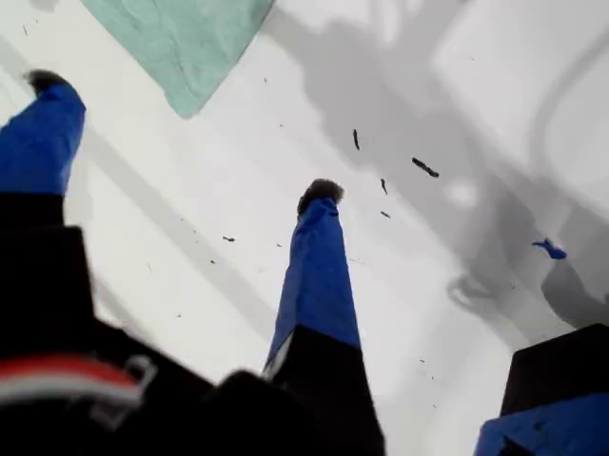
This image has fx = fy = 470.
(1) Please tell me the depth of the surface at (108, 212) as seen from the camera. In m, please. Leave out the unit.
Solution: 0.402
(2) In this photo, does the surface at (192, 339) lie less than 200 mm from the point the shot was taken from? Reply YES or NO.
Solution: NO
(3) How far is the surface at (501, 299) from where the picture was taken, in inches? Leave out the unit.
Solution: 9.4
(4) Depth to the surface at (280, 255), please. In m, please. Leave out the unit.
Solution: 0.310
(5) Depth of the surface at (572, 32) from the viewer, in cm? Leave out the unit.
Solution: 18.3
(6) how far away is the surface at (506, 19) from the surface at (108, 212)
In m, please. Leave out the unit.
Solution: 0.334
